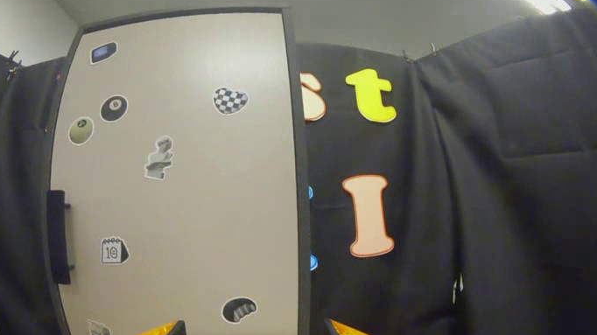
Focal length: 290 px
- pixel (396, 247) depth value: 103.2 cm
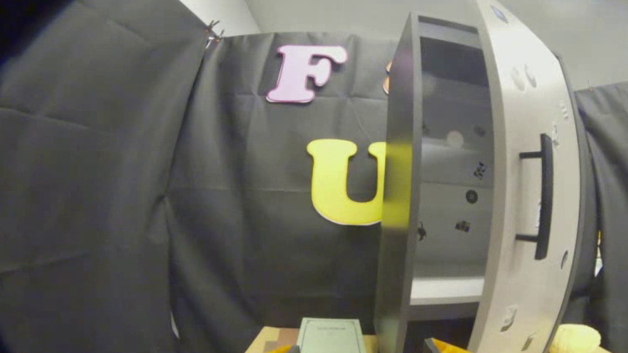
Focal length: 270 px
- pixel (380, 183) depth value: 86.2 cm
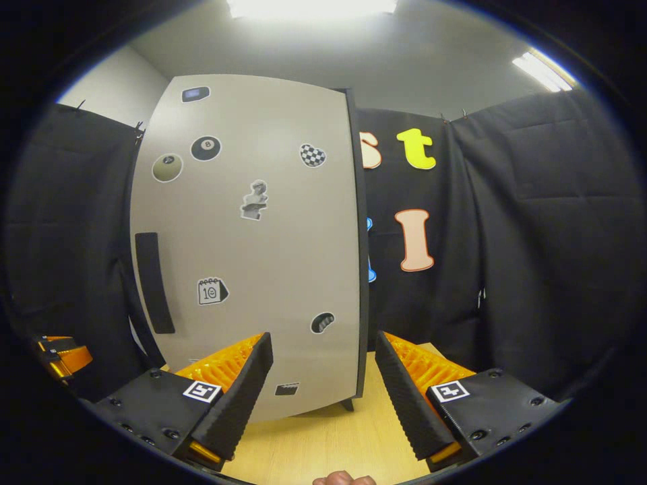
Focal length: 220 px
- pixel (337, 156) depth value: 33.9 cm
